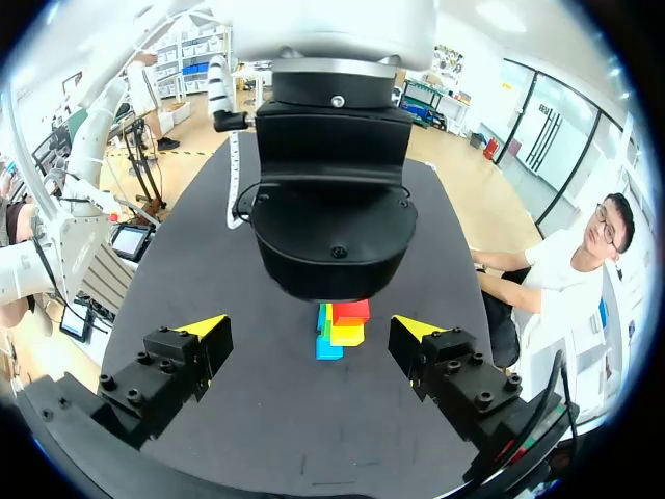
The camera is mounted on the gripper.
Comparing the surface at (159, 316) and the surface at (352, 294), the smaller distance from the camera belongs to the surface at (352, 294).
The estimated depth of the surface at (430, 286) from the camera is 35.8 cm.
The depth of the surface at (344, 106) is 7.7 cm.
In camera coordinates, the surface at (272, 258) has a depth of 7.7 cm.
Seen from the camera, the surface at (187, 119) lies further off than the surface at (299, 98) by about 224.7 cm.
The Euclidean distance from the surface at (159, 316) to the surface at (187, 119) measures 318.9 cm.
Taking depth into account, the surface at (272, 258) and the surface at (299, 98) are 6.6 cm apart.
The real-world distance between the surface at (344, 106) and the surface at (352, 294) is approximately 7.5 cm.
